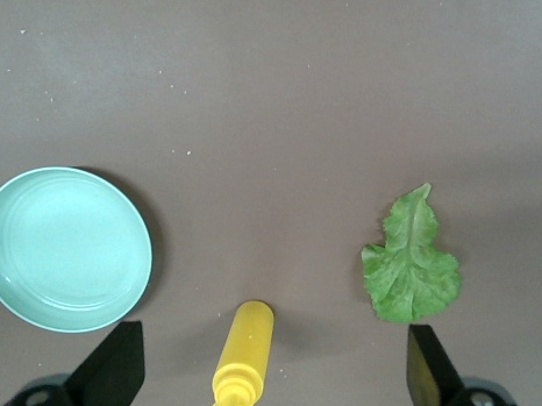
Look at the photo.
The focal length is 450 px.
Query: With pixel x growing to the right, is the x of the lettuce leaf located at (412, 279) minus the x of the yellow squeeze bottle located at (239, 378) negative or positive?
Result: positive
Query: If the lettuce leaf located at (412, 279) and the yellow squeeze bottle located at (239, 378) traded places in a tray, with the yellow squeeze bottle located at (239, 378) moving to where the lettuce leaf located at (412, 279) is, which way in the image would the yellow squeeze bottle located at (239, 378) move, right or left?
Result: right
